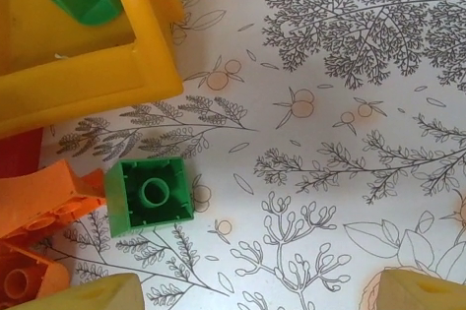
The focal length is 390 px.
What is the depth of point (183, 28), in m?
0.215
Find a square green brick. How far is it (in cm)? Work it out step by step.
Pixel: (147, 192)
Endpoints: (106, 200), (189, 185)
Size in the image = √((189 - 106)² + (200 - 185)²) = 84 px
Actual size ≈ 3.9 cm
Distance = focal length × actual size / size in the image = 390 × 3.9 / 84 = 18.1 cm
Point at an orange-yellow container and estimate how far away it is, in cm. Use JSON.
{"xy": [4, 80], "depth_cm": 17.4}
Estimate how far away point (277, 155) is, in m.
0.191
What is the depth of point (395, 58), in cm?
19.1
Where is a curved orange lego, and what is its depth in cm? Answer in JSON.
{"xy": [22, 210], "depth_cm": 17.4}
